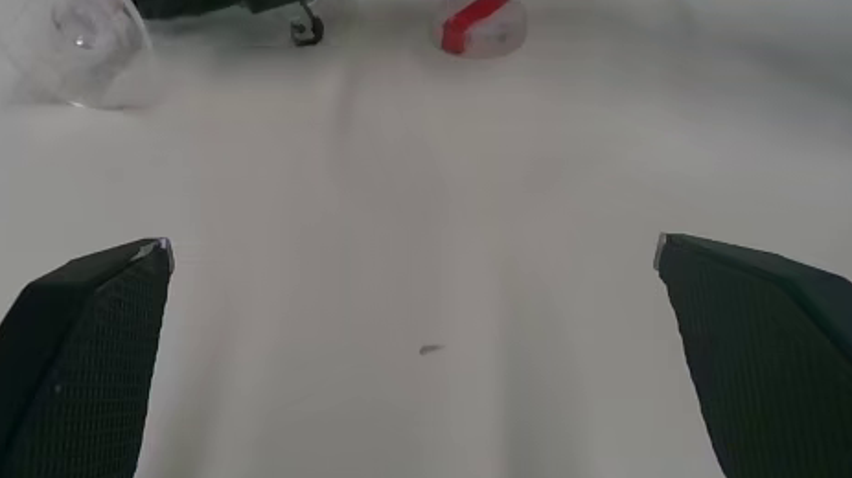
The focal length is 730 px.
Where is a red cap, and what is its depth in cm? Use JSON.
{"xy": [472, 17], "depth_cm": 29.5}
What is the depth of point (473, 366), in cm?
18.9
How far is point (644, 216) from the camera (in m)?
0.225
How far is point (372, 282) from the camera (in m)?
0.214
